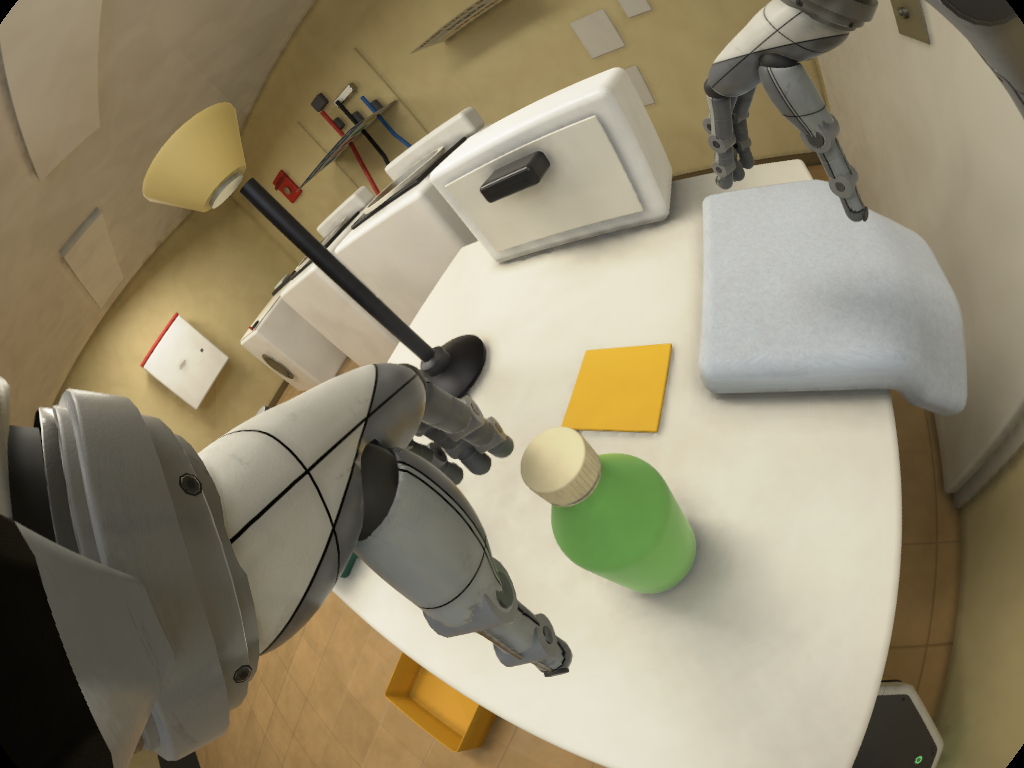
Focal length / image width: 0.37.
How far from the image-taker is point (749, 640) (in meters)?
0.221

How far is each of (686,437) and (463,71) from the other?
9.216 feet

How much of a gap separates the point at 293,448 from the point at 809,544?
373 mm

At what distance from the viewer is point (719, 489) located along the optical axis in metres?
0.322

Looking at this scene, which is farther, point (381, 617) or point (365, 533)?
point (381, 617)

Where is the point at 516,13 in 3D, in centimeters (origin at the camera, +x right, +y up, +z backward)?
(2.8, 228.3, -152.5)

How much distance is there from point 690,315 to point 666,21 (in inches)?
87.34

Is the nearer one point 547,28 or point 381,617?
point 381,617

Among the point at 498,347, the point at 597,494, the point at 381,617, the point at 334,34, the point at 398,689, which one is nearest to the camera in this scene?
the point at 597,494

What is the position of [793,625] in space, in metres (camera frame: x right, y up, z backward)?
(0.234, -0.201, -0.206)

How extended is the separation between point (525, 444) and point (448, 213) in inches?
46.87

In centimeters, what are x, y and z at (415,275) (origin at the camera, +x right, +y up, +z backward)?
(-45.8, 51.4, -170.0)

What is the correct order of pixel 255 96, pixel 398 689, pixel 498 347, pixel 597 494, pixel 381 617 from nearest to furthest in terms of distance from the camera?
pixel 597 494, pixel 381 617, pixel 498 347, pixel 398 689, pixel 255 96

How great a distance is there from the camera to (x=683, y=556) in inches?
10.18

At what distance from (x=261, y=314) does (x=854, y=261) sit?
4430 mm

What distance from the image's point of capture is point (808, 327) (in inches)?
11.71

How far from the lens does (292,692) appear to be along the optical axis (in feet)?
4.676

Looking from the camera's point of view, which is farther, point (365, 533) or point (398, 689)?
point (398, 689)

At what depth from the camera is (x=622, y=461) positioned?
22.4cm

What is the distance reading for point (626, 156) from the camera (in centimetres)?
53.7

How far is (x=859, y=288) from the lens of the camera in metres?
0.275

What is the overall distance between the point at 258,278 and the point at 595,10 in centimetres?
508.6

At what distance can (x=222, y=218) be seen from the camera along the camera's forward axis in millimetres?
3831
